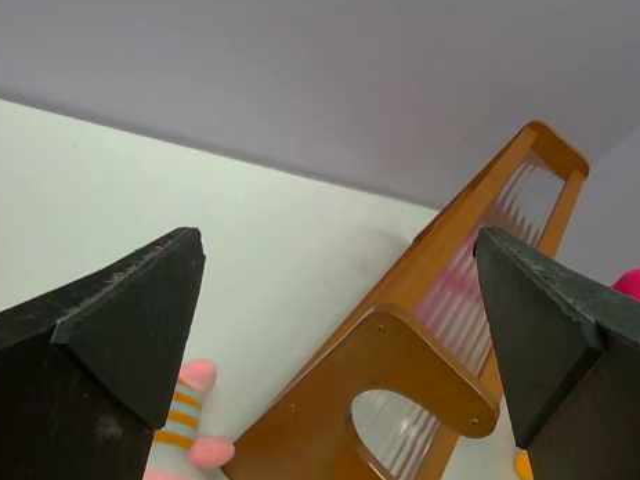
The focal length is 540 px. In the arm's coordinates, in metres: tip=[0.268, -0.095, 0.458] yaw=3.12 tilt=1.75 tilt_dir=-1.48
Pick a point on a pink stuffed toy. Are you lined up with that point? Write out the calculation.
Pink stuffed toy: at (180, 454)
Where the gripper would land if lowered vertically: below the picture
Offset right in the picture ≈ 0.058 m
Offset up in the picture ≈ 0.098 m
Picture right, in the arm's axes = (cos(yaw), sin(yaw)) = (cos(3.12), sin(3.12)) = (-1.000, 0.022)
Picture up, in the arm's axes = (-sin(yaw), cos(yaw)) = (-0.022, -1.000)
Move = offset right * picture right + offset up * picture up = 0.058 * (-1.000, 0.022) + 0.098 * (-0.022, -1.000) = (-0.060, -0.097) m
Target = tip + move = (0.268, -0.095) + (-0.060, -0.097) = (0.208, -0.192) m
Length of the move = sqrt((-0.060)^2 + (-0.097)^2) = 0.114 m
Lined up (within 0.02 m)? 0.114 >= 0.02, so no
